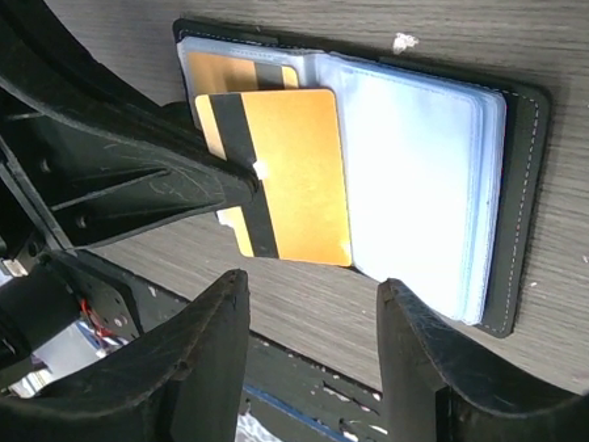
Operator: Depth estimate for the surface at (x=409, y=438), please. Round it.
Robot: 9cm
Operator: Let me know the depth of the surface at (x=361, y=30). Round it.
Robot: 19cm
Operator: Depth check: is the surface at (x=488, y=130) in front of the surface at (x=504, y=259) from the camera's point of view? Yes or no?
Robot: Yes
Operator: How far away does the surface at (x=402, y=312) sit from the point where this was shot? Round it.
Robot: 11cm
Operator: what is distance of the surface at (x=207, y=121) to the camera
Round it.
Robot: 23cm
